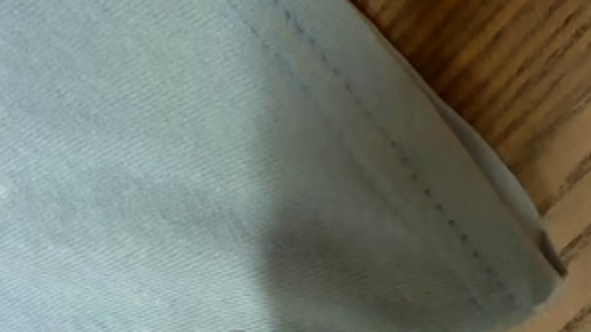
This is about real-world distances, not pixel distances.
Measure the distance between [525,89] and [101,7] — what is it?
74 millimetres

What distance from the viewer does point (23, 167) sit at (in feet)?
0.443

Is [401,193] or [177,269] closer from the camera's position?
[401,193]

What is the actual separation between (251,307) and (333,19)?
61 millimetres

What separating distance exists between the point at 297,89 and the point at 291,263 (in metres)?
0.035

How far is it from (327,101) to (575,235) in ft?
0.172

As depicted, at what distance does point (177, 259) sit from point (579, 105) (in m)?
0.083

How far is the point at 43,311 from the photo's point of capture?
15.0cm

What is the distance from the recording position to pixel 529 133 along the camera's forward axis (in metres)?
0.110

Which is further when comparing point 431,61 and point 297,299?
point 297,299

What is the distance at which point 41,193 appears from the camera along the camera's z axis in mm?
137

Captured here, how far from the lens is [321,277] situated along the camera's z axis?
0.421 ft

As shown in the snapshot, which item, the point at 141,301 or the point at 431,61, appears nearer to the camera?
the point at 431,61

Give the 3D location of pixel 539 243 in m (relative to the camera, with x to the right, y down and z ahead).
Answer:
(0.046, 0.015, 0.117)

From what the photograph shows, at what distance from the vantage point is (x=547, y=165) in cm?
11.1

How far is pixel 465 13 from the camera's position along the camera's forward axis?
104mm

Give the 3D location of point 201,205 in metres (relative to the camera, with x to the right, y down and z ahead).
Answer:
(-0.017, 0.007, 0.130)

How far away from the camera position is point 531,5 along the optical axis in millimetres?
101

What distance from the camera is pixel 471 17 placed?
10.4 centimetres

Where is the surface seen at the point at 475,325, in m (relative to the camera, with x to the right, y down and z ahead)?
(0.035, 0.031, 0.124)

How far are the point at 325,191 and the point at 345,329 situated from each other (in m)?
0.030
